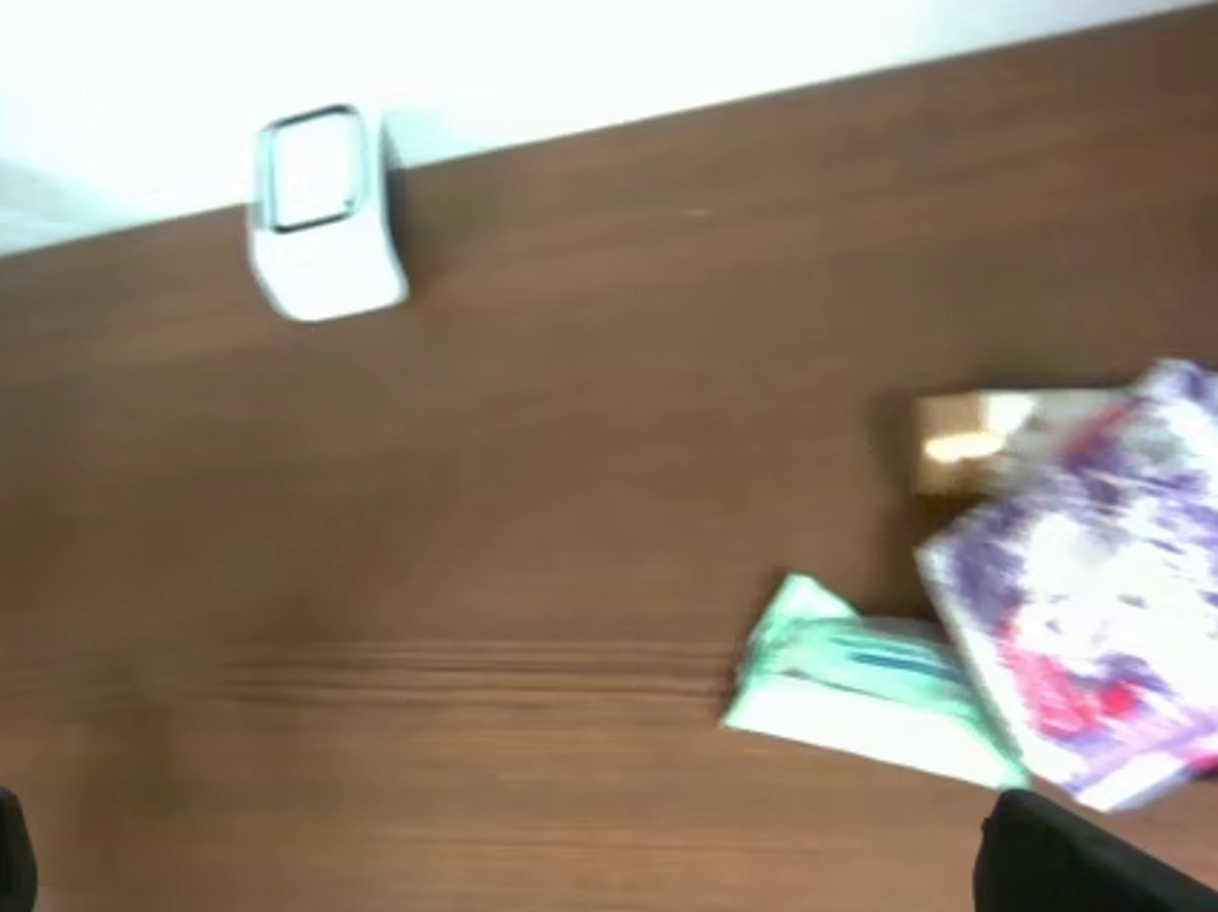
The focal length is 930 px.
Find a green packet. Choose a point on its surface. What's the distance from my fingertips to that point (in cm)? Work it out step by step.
Where the fingertips would meet: at (487, 847), depth ≈ 9.5 cm
Green packet: at (856, 684), depth ≈ 39.7 cm
Forward = object depth − fingertip depth = 39.7 − 9.5 = 30.2 cm
Right of the fingertips ≈ 15.8 cm
Down from the fingertips ≈ 4.2 cm
Total distance = √(forward² + right² + down²) = √(30.2² + 15.8² + 4.2²) = 34.3 cm
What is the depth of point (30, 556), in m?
0.63
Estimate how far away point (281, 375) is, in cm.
64.2
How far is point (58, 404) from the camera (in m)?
0.70
